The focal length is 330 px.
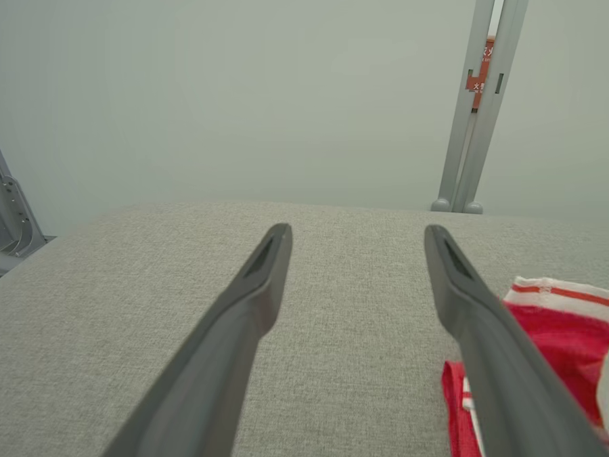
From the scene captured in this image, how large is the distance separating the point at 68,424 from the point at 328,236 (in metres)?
0.23

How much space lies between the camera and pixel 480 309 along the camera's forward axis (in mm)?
71

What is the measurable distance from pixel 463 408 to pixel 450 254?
130 millimetres

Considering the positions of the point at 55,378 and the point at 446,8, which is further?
the point at 446,8

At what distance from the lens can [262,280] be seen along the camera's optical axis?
82 mm

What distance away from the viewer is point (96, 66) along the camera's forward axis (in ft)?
2.15

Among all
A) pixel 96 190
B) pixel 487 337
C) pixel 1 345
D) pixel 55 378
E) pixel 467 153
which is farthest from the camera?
pixel 96 190

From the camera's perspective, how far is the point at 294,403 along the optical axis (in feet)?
0.64

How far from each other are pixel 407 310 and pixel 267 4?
554 millimetres

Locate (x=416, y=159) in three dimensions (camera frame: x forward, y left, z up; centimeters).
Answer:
(64.4, -22.9, 14.1)

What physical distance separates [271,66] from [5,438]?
0.59 metres

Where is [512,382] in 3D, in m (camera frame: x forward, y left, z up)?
(0.057, -0.039, -0.029)

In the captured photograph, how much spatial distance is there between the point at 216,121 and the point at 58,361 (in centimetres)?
53.3

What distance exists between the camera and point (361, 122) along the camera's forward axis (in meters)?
0.62

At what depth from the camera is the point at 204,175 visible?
2.443ft

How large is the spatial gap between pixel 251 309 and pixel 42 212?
3.272ft

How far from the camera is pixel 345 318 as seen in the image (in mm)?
242

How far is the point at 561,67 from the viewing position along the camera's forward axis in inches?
19.63

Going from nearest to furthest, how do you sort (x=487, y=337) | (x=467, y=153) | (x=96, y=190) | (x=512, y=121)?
(x=487, y=337), (x=512, y=121), (x=467, y=153), (x=96, y=190)

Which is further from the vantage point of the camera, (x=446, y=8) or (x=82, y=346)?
(x=446, y=8)

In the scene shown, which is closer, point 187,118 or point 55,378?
point 55,378

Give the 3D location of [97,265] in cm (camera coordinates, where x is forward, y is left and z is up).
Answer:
(32.2, 18.6, -3.3)

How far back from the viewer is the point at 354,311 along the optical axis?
0.810 ft
